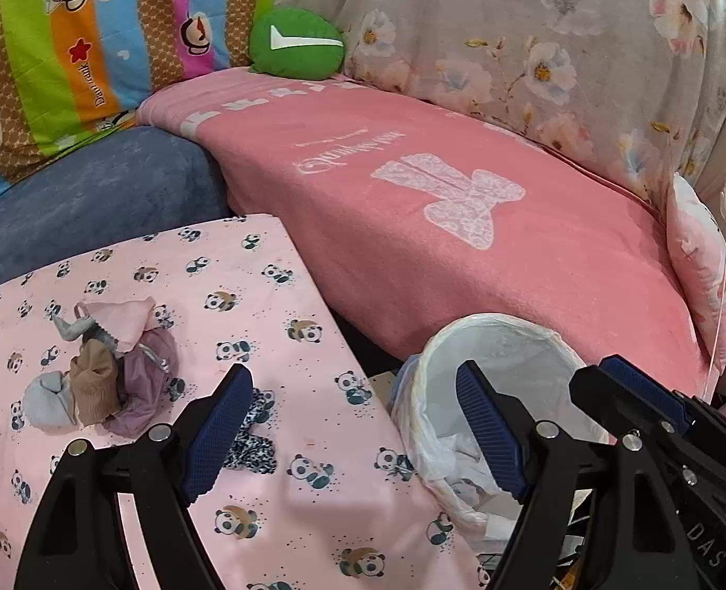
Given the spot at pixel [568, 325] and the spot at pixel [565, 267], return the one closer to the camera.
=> the spot at pixel [568, 325]
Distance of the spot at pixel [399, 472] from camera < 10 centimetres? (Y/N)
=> N
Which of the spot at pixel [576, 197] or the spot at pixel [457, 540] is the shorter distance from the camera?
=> the spot at pixel [457, 540]
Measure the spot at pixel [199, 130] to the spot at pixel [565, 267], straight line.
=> roughly 76.3 centimetres
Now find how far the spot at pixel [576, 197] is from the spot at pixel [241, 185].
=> roughly 72.1 centimetres
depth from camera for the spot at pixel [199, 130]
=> roughly 58.6 centimetres
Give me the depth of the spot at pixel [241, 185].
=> roughly 58.4 centimetres
